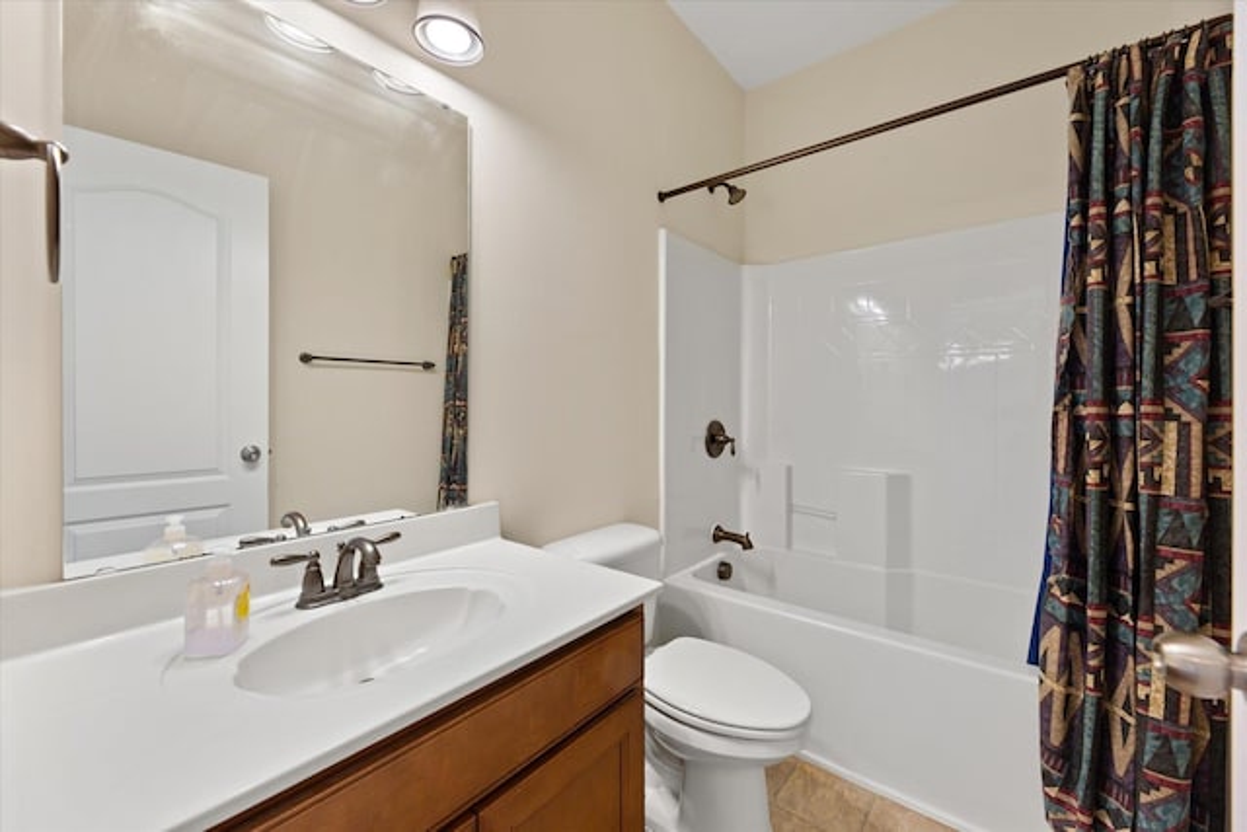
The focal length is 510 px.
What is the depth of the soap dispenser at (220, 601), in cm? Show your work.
Opposite edges: (221, 555), (214, 659)
Physical span ≈ 15.1 cm
Span in pixels = sqrt((221 - 214)^2 + (659 - 555)^2) = 104 px
Depth = focal length * physical span / span in pixels = 510 * 15.1 / 104 = 74.0 cm
